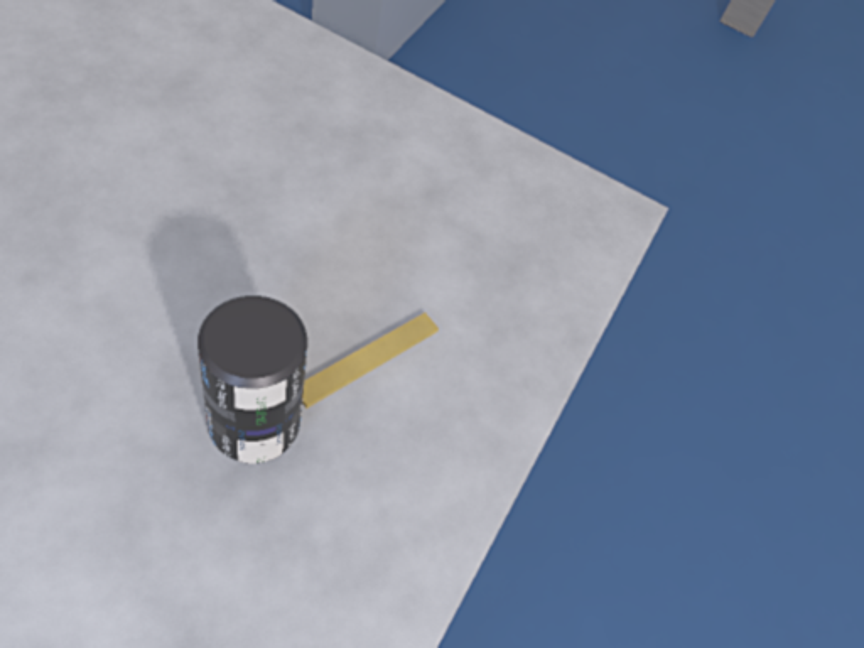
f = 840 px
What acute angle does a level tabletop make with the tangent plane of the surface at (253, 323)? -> Approximately 0 deg.
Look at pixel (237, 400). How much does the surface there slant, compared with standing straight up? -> Approximately 0 deg.
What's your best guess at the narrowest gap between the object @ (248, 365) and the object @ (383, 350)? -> Approximately 0.4 centimeters.
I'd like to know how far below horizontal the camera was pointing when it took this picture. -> Approximately 56 deg.
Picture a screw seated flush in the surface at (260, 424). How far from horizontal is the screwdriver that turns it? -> Approximately 0 deg.
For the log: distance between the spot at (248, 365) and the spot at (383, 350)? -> Approximately 17.2 centimeters.
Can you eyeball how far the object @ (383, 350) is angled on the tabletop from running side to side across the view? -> Approximately 38 deg.
